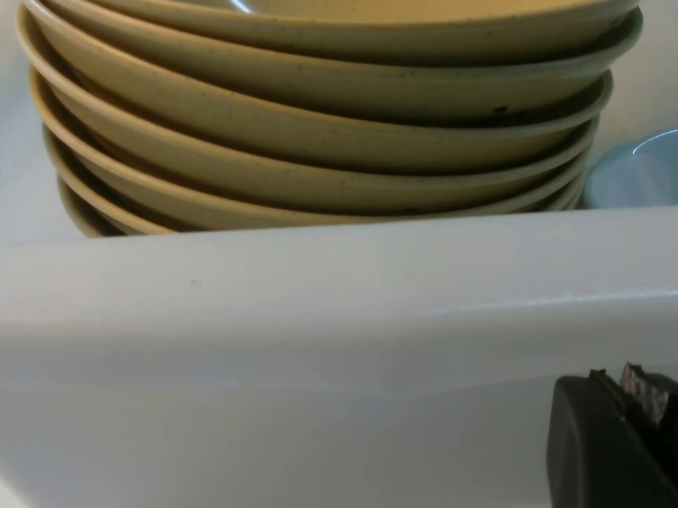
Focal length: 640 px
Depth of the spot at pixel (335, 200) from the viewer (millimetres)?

182 mm.

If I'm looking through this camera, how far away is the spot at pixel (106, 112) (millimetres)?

Roughly 179 mm.

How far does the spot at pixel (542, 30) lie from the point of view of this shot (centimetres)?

I'd estimate 15.5 cm.

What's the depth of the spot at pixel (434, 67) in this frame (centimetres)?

Roughly 16.0 cm from the viewpoint.

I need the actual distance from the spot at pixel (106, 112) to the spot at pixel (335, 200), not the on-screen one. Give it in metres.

About 0.067 m.

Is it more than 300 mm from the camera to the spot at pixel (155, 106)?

No

